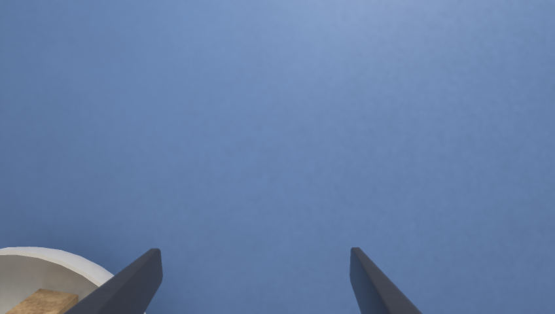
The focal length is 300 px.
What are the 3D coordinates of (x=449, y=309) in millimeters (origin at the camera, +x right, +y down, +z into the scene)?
(135, 119, 235)

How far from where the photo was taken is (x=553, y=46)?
199mm

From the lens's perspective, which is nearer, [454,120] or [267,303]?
[454,120]

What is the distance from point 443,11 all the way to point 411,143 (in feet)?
0.295

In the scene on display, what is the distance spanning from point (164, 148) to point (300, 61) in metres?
0.120

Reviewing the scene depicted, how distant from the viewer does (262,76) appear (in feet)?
0.700

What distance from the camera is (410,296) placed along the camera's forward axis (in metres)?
0.235

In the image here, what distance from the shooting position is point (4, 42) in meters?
0.220

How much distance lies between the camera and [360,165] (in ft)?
0.722

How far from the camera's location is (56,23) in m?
0.215

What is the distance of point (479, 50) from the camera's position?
20.2 centimetres

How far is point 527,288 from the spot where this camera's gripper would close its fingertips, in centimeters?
23.7

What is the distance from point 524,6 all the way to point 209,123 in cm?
22.6

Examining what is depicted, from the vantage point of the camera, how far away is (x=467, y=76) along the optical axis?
206mm

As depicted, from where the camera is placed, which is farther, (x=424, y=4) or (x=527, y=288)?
(x=527, y=288)

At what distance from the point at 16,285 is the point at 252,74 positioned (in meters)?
0.255

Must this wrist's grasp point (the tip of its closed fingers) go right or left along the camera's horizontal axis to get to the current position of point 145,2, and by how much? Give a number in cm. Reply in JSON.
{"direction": "left", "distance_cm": 8.4}

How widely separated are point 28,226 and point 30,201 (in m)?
0.021

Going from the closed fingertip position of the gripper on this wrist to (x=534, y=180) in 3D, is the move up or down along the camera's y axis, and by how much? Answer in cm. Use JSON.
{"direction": "up", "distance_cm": 2.4}

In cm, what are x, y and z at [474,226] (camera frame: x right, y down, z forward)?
(14.7, 5.1, 22.3)

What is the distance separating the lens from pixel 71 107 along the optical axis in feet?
0.738

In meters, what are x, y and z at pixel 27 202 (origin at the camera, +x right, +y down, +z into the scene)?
(-0.201, 0.036, 0.240)

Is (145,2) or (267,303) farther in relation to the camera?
(267,303)

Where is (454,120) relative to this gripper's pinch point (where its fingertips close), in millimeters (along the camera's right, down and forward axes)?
(133, -66, 97)

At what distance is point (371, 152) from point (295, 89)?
0.072 metres
